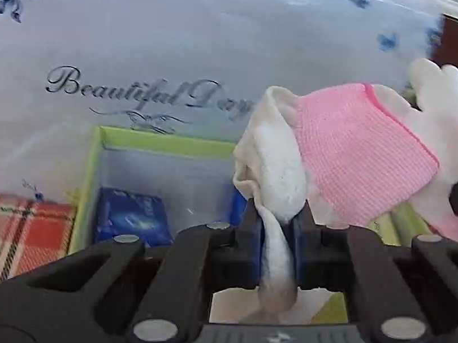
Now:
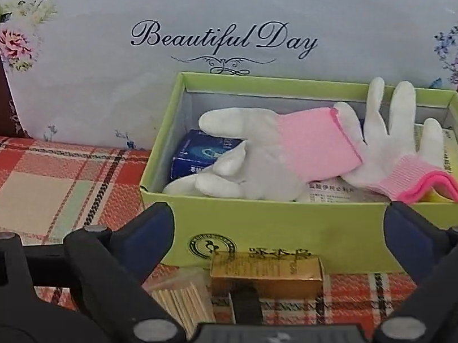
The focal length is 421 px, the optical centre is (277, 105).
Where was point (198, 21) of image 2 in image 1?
[123, 72]
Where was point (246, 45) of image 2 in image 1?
[175, 103]
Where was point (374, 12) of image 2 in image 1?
[317, 76]
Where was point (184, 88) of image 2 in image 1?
[103, 143]
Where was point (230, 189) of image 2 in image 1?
hidden
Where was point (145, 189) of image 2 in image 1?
hidden
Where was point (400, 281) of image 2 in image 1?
out of view
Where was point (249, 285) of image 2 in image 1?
out of view
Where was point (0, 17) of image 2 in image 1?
out of view
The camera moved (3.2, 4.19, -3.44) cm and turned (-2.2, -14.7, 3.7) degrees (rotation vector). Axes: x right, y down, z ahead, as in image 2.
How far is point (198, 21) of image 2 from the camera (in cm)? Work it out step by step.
Same point in image 1: (123, 72)
Lens distortion: too large to triangulate
Estimated depth: about 36.8 cm
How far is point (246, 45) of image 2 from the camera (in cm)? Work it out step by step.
Same point in image 1: (175, 103)
Lens distortion: small
Without the rotation = (175, 103) rotated by (2.2, 14.7, -3.7) degrees = (284, 90)
Parallax in y = 90 - 45 = 45 px
Pixels from centre = 90 - 105 = -15 px
Depth = (focal length * move down - pixels from centre * move ahead) / parallax = (421 * 4.19 - (-15) * (-3.44)) / 45 = (1763.99 - 51.6) / 45 = 1712.39 / 45 = 38.1 cm
